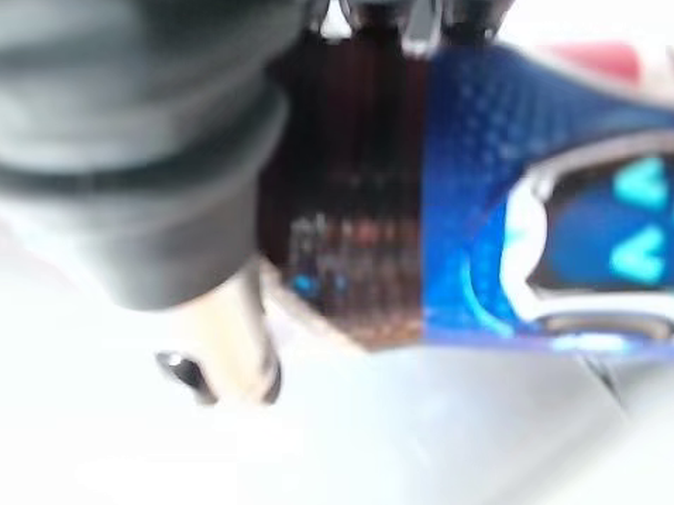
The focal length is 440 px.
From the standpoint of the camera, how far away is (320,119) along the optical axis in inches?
3.67

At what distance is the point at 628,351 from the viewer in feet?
0.36

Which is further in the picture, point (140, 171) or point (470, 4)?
point (470, 4)

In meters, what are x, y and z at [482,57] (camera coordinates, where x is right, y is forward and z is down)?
(0.029, 0.092, -0.039)

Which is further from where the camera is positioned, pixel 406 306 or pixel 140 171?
pixel 406 306

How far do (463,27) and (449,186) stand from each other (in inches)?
1.30

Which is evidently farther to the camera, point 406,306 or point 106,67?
point 406,306

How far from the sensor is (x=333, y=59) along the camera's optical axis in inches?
3.69

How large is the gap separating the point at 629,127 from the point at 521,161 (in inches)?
0.88

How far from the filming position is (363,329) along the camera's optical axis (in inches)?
4.13

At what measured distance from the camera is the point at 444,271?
0.10m

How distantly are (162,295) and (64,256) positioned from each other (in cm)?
1.8

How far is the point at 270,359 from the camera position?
11.1cm

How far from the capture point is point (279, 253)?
93 mm

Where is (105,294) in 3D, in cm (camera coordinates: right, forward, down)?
(-4.1, 7.7, 0.7)

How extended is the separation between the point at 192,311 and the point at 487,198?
6.2 cm

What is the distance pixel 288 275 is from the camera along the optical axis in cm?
9.6

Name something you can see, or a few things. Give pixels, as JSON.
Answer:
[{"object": "blue label", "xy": [581, 227]}]
